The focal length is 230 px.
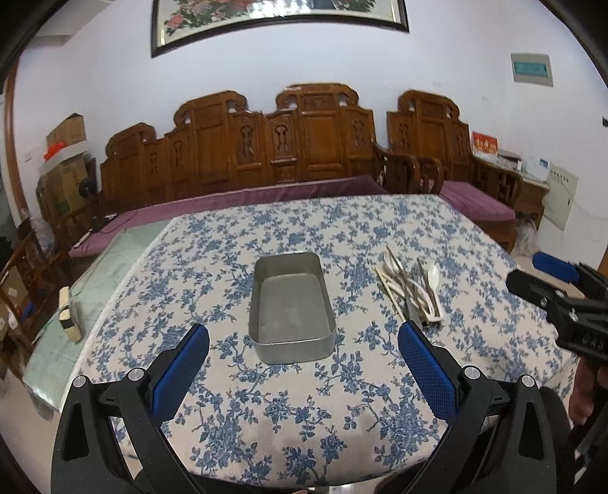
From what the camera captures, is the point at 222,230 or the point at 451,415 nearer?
the point at 451,415

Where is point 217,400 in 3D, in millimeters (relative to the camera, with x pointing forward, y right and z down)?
(267, -120, 197)

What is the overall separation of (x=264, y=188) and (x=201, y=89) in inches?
33.66

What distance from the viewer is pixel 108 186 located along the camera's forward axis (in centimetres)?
131.6

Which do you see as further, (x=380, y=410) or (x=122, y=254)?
(x=122, y=254)

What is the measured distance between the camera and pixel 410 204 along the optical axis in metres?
0.761

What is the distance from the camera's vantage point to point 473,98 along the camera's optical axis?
1.119 meters

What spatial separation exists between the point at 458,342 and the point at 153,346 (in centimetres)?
52.9

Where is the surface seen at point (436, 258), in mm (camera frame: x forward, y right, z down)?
(497, 318, -1)

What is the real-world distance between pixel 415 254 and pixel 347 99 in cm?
122.1

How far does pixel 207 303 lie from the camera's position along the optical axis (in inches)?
16.94

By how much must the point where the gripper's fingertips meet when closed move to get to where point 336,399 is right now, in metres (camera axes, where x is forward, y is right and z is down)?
(0.135, 0.044, 0.151)

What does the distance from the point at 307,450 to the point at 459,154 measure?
1877 millimetres

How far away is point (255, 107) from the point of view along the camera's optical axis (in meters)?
1.246

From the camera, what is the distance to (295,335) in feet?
1.181

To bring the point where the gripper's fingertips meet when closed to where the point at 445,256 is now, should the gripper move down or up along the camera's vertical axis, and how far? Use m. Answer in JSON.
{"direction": "up", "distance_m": 0.040}

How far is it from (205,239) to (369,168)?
114.4cm

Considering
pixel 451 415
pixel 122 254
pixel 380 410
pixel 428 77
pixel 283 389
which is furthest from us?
pixel 428 77

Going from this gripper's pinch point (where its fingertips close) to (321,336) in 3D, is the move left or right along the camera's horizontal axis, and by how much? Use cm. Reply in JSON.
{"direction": "right", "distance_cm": 2.8}

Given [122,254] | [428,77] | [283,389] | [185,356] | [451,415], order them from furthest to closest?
[428,77], [122,254], [283,389], [185,356], [451,415]

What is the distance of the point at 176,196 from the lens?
139.2 cm

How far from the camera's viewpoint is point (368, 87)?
1181 mm

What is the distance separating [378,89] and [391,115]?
7.99 inches

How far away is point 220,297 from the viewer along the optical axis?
0.442 metres

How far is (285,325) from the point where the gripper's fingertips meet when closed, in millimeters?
259

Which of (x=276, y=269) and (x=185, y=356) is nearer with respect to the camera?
(x=185, y=356)

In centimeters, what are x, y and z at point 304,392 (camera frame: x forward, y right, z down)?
(27.8, 0.1, 18.0)
